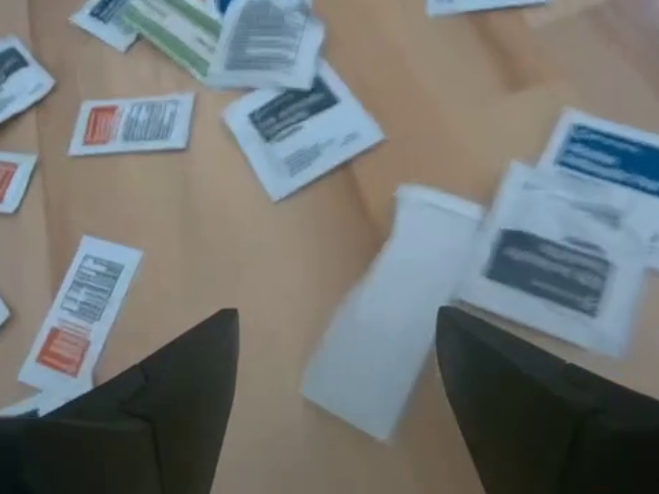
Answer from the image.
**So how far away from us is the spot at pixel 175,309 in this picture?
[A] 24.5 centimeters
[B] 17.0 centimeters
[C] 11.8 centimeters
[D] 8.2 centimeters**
B

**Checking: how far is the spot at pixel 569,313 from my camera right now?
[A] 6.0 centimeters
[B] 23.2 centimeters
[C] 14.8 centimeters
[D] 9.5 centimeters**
C

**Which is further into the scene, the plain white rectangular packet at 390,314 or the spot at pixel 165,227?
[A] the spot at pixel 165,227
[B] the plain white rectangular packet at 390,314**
A

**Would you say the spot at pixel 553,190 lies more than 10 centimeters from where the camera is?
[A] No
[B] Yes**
B

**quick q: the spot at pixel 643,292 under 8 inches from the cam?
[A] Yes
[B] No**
A

